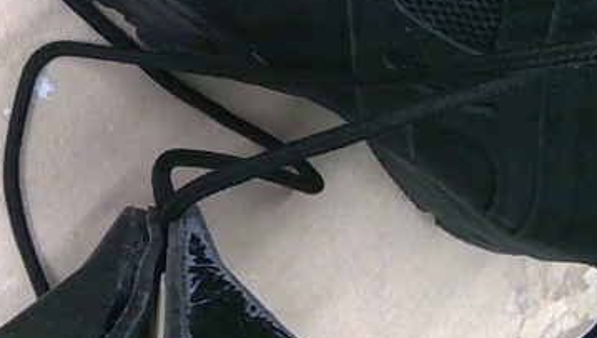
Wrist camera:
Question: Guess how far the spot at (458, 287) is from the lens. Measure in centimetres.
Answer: 27.6 cm

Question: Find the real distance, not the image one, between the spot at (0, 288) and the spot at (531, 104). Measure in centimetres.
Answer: 14.0 cm

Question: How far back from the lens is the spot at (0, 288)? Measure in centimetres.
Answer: 18.8 cm

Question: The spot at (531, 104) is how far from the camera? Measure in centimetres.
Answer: 15.2 cm

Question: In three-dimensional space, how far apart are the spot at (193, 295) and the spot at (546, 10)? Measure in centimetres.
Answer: 8.7 cm

